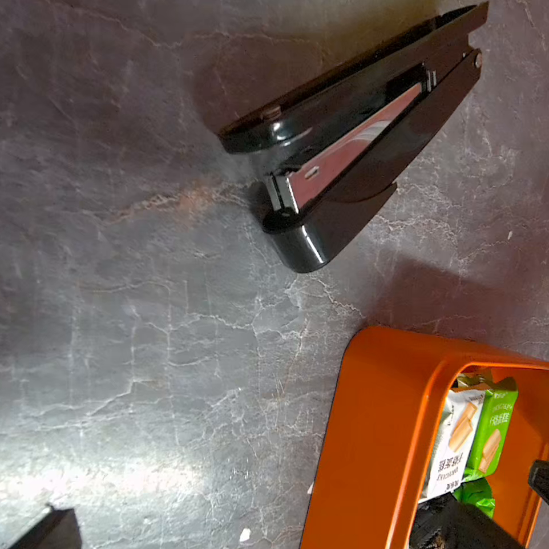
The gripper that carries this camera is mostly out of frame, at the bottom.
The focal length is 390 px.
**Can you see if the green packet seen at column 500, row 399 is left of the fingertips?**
No

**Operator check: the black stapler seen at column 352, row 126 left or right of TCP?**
right

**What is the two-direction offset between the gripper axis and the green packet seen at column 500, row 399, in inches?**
6.7 right and 3.6 down

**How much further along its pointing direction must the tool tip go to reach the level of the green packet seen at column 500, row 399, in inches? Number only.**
6.1

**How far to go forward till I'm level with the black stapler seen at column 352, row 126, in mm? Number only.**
115

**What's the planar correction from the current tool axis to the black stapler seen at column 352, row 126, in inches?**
1.5 right and 3.1 up

